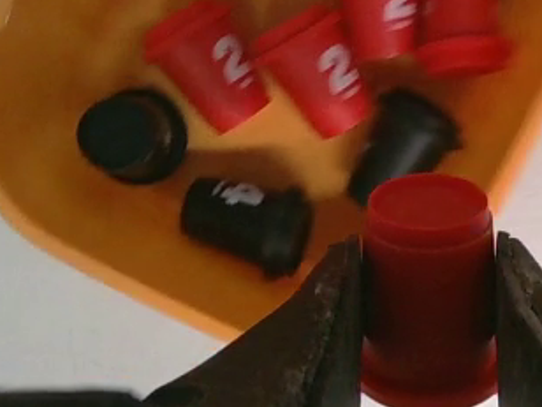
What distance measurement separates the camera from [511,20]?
0.25 m

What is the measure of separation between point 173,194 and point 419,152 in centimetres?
9.8

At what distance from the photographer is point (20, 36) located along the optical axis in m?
0.23

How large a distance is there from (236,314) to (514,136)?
0.10 meters

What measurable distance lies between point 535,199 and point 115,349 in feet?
0.59

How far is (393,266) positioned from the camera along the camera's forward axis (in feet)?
0.41

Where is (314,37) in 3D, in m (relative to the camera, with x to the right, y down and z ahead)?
(0.015, -0.056, 0.233)

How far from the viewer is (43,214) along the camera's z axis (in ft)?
0.75

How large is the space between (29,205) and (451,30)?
5.87 inches

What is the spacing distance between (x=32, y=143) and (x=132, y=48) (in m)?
0.06

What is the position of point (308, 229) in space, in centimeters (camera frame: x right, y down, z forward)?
(1.5, 1.0, 26.6)

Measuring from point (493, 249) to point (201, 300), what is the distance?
120mm

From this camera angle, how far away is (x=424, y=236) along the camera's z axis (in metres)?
0.12

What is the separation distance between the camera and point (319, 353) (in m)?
0.09

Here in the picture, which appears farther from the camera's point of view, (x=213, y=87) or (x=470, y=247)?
(x=213, y=87)

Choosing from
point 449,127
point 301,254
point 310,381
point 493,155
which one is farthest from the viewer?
point 301,254

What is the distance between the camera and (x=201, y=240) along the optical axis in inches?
10.10

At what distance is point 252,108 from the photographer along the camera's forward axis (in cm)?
25.0

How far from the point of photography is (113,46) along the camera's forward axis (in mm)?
271

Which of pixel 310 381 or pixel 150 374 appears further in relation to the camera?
pixel 150 374

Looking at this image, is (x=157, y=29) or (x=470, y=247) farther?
(x=157, y=29)

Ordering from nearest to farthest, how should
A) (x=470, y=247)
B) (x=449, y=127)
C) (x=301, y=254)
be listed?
(x=470, y=247) → (x=449, y=127) → (x=301, y=254)

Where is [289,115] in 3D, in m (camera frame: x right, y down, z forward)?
(0.008, -0.034, 0.269)
